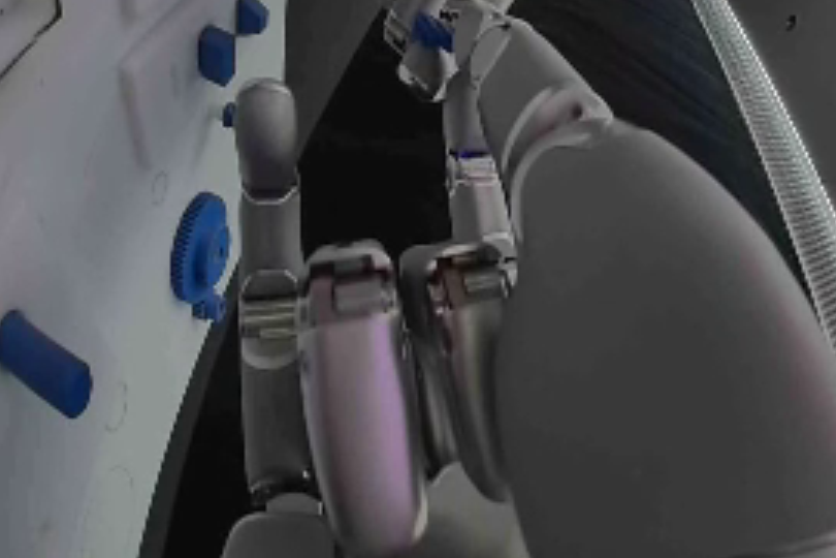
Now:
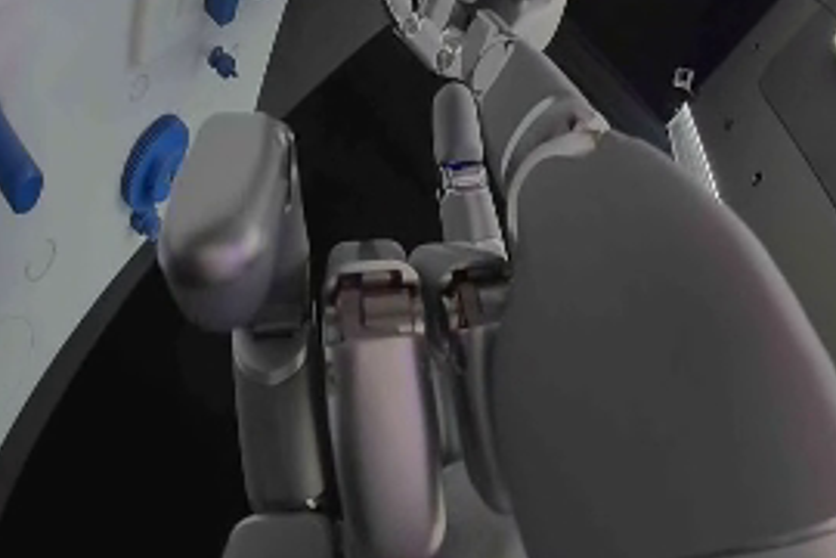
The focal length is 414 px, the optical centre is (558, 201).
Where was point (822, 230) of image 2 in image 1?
out of view
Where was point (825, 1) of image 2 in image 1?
out of view
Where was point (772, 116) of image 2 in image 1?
out of view
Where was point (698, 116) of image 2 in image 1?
out of view
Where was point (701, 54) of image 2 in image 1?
out of view
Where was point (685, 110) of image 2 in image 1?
out of view
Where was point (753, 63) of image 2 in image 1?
out of view
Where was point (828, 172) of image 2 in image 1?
out of view
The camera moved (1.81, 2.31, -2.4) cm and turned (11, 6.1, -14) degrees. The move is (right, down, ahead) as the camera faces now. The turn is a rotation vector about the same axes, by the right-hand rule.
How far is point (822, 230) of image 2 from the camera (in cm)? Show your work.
In image 1: out of view, so can't triangulate
Depth ~ 158.2 cm
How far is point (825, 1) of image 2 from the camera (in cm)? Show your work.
In image 1: out of view, so can't triangulate
Depth ~ 203.9 cm
